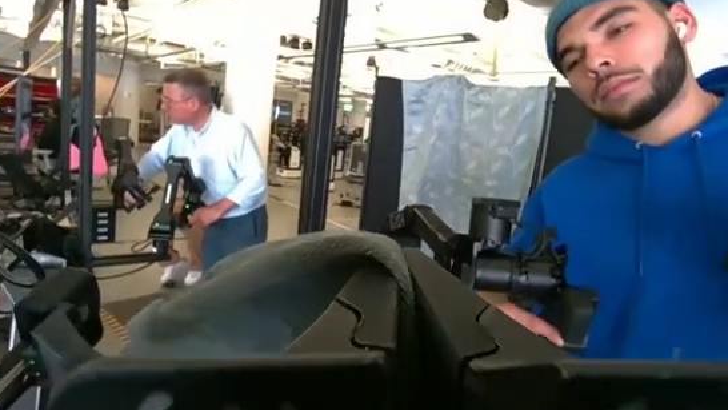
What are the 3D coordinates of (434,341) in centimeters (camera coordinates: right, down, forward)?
(1.2, 2.3, 7.4)

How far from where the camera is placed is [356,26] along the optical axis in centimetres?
462.2

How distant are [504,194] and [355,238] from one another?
7.883ft

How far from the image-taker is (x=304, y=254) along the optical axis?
0.11 m

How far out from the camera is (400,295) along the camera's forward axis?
3.28 inches

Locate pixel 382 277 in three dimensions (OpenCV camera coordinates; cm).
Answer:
(0.4, 1.4, 8.8)

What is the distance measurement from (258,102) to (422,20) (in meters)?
1.99

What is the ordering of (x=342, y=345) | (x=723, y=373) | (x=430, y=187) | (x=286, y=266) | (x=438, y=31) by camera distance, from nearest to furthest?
(x=723, y=373) → (x=342, y=345) → (x=286, y=266) → (x=430, y=187) → (x=438, y=31)

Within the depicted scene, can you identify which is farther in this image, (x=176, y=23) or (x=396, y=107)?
(x=176, y=23)

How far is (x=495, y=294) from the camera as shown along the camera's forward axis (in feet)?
1.94

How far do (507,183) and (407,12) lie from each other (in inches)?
113.41

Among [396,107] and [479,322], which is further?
[396,107]

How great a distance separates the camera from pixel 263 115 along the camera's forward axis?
15.810 ft

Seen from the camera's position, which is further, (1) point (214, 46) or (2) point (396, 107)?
(1) point (214, 46)

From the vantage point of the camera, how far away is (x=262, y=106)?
4817mm

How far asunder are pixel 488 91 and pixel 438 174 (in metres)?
0.55

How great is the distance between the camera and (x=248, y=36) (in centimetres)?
475.9

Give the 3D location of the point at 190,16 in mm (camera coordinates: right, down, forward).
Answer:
(-1952, -2110, 4792)

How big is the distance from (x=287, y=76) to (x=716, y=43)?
3.94 metres

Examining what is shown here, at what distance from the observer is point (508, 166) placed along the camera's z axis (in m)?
2.35

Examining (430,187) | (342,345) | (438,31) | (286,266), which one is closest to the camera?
(342,345)

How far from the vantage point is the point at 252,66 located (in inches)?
188.51
